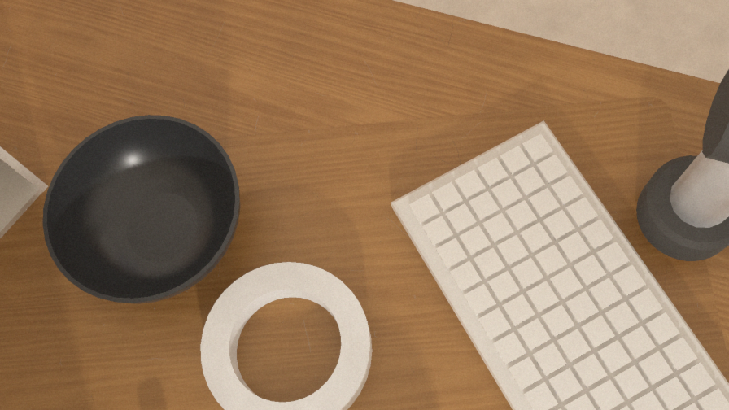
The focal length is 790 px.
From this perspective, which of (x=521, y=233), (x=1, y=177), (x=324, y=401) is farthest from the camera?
(x=1, y=177)

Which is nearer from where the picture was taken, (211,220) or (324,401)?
(324,401)

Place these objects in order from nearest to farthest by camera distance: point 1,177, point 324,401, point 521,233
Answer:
1. point 324,401
2. point 521,233
3. point 1,177

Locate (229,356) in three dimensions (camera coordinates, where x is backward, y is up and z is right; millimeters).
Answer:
(-531, -102, -90)

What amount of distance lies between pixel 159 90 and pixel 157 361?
0.707ft

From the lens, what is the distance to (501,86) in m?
0.613

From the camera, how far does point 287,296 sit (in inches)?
22.19

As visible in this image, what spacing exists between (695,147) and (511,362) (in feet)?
0.711

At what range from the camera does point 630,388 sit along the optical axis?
51.4 centimetres

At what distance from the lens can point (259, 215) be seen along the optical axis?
1.934ft

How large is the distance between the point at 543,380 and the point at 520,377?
1.6cm

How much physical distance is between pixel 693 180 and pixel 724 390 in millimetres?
140

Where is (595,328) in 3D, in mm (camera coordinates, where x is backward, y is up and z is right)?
(-529, -82, 154)

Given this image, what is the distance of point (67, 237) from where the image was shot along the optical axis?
560 mm

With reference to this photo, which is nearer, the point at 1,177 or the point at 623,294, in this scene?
the point at 623,294

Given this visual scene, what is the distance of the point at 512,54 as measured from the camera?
24.51 inches

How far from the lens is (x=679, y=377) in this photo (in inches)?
20.39

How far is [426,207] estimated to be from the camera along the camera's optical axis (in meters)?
0.565

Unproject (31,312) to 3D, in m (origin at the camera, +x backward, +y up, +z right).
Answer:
(-0.575, -0.078, -0.242)

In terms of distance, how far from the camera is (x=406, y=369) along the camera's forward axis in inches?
21.43

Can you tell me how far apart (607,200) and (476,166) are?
9.9 centimetres

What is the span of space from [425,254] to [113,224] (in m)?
0.233
